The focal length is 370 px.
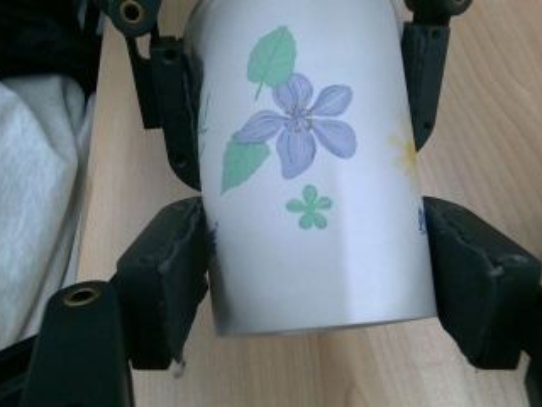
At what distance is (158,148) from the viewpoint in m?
0.216

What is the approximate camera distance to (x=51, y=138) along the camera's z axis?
224 mm

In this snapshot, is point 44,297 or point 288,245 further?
point 44,297

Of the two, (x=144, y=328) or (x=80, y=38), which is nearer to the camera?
(x=144, y=328)

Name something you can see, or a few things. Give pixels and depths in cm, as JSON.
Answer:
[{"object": "cup", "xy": [304, 144], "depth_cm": 6.8}]

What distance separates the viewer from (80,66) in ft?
0.887

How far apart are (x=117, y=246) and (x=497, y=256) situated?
17.6 cm

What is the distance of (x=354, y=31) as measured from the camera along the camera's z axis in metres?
0.072

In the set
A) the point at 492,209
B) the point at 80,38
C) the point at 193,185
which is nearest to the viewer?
the point at 193,185

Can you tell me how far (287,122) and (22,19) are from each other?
0.842 ft

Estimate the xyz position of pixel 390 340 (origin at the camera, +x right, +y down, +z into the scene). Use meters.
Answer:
(0.052, 0.059, 0.158)

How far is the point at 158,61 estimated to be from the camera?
0.279 feet

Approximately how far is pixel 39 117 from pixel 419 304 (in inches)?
9.86

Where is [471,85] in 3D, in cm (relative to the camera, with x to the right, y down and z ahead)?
(11.7, -6.9, 21.0)

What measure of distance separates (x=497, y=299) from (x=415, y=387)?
0.106m

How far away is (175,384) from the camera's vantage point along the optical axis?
0.527 feet

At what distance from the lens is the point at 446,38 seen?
0.296 ft

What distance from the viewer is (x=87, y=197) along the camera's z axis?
20.8 cm
